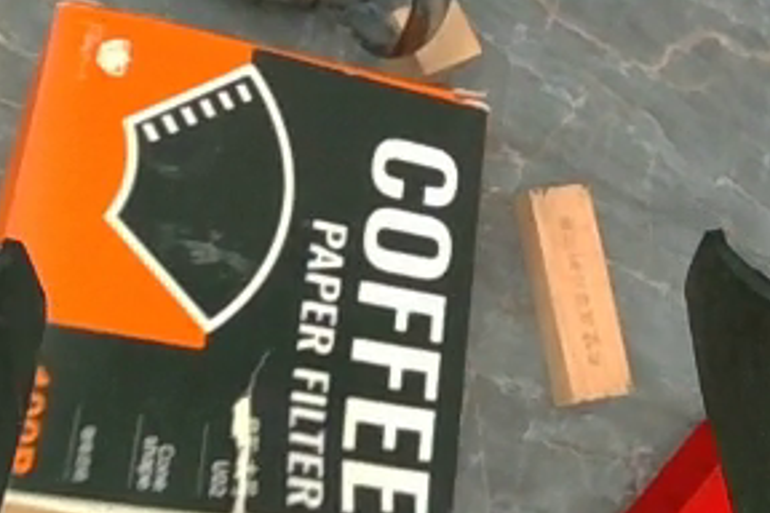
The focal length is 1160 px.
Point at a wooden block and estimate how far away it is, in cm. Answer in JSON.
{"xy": [581, 329], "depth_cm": 39.4}
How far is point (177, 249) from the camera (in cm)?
30.9
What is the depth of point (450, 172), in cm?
34.9
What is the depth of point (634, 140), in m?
0.44
